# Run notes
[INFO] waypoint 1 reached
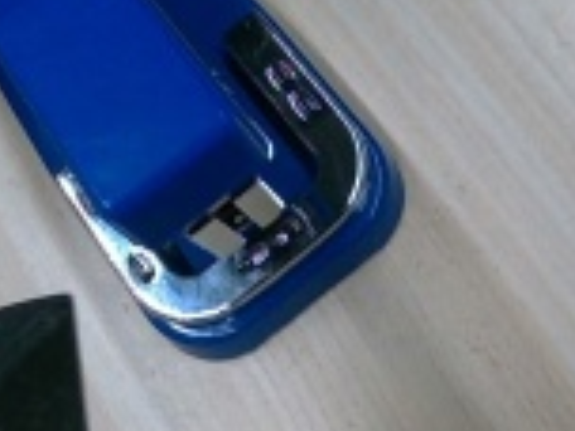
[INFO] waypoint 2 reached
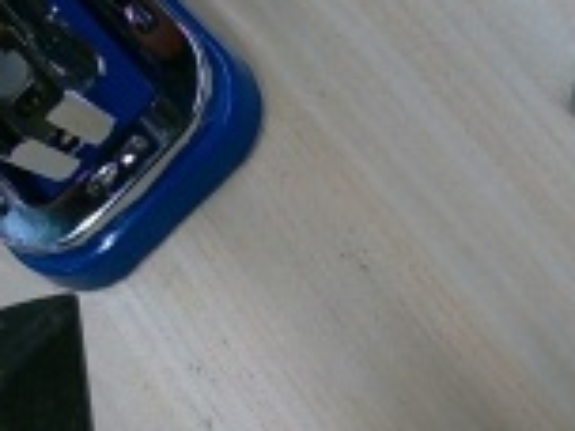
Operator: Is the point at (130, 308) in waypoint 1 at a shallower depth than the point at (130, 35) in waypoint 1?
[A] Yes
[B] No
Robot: B
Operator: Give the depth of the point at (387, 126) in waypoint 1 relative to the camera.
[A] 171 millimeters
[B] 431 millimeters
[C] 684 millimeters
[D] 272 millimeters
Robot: A
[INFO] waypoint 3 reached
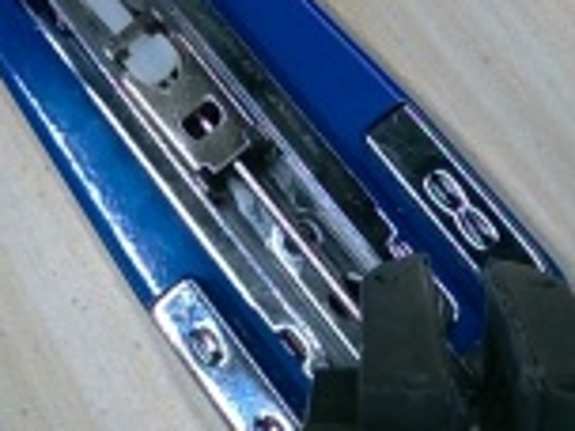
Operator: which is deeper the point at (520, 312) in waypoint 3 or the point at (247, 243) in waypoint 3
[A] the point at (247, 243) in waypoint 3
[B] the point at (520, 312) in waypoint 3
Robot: A
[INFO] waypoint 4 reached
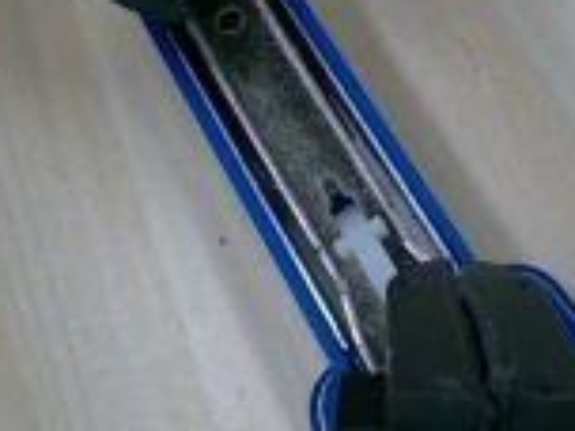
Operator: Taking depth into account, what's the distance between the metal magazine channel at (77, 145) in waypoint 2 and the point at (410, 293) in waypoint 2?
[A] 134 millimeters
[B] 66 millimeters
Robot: B
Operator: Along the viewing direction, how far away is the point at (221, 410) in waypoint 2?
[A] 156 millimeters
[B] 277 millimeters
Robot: A
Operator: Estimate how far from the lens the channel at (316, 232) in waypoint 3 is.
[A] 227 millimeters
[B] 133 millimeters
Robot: B
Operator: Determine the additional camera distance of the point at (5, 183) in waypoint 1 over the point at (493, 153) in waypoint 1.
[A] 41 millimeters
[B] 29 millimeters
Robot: B
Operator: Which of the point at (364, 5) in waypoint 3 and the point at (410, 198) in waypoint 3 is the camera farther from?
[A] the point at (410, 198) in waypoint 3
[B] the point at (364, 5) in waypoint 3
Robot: B
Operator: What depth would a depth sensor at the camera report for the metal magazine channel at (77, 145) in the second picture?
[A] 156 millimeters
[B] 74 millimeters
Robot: A
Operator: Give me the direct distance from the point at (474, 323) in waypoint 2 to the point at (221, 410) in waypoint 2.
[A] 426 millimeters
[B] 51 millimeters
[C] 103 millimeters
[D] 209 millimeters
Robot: B
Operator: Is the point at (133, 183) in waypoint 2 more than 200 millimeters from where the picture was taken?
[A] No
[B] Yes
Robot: A
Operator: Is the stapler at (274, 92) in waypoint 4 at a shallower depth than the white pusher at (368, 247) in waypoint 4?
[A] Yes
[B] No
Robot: B
